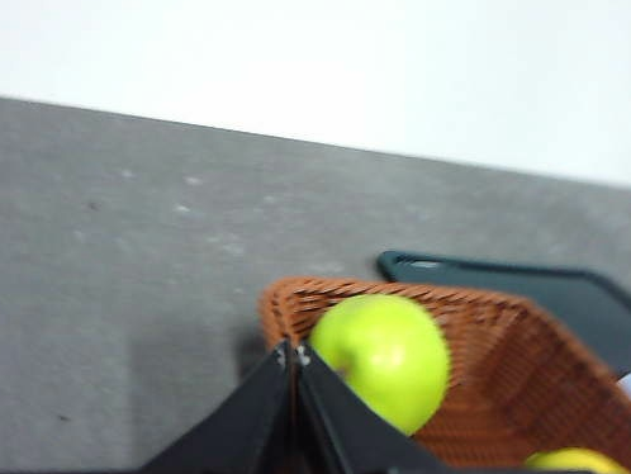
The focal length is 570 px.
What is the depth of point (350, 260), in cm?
52.3
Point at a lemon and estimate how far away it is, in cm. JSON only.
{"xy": [578, 459], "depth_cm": 25.7}
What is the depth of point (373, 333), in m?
0.273
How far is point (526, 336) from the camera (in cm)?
36.9
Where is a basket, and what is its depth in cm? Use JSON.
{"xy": [512, 371], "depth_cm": 36.7}
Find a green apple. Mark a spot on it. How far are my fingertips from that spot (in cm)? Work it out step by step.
Where the fingertips would meet: pixel (293, 360), depth ≈ 13.3 cm
Green apple: pixel (384, 359), depth ≈ 26.7 cm
Forward = object depth - fingertip depth = 26.7 - 13.3 = 13.4 cm
Right of the fingertips ≈ 4.2 cm
Down from the fingertips ≈ 2.7 cm
Distance = √(forward² + right² + down²) = √(13.4² + 4.2² + 2.7²) = 14.3 cm
